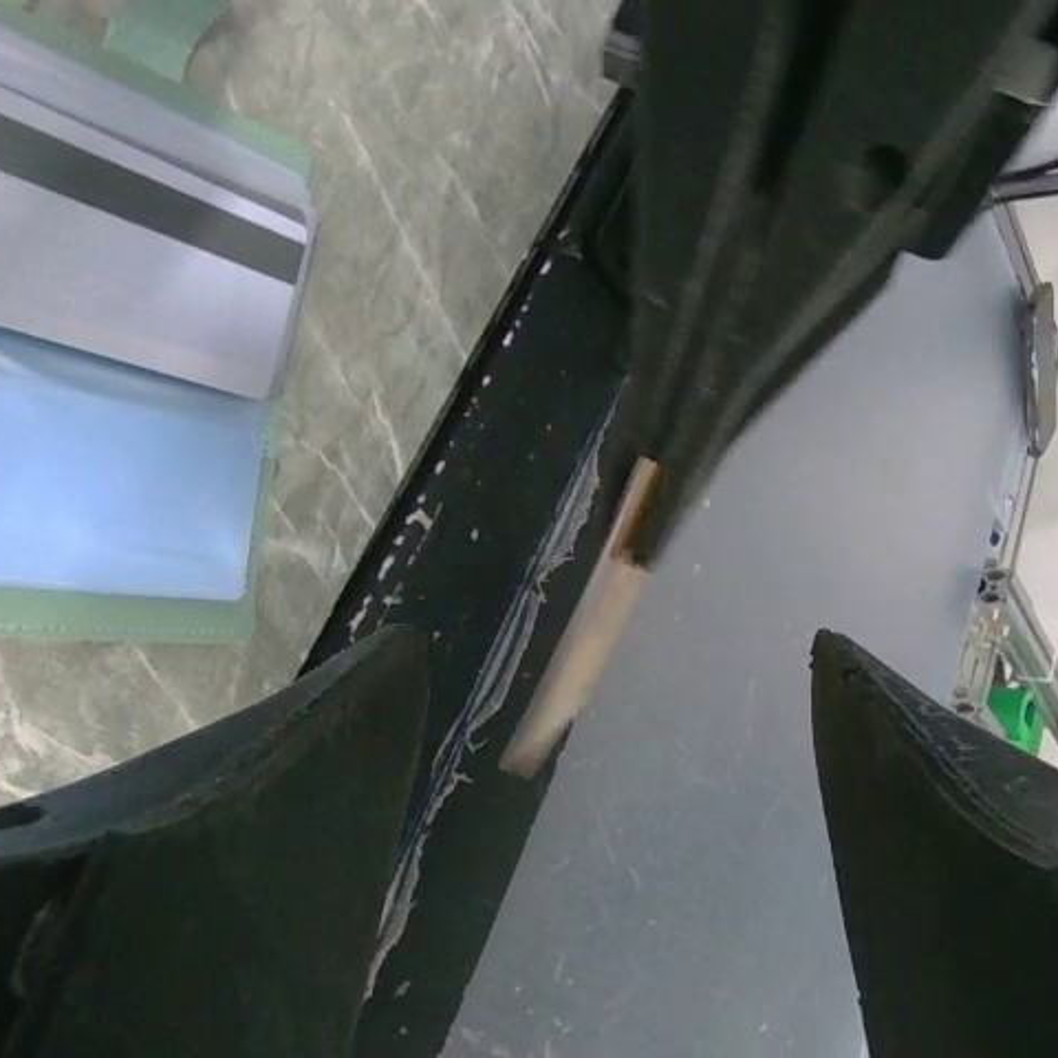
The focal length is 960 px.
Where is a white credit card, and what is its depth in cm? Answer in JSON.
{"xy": [102, 252], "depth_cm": 24.4}
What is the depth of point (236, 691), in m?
0.294
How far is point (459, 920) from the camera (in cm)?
35.8
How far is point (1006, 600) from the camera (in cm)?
78.4
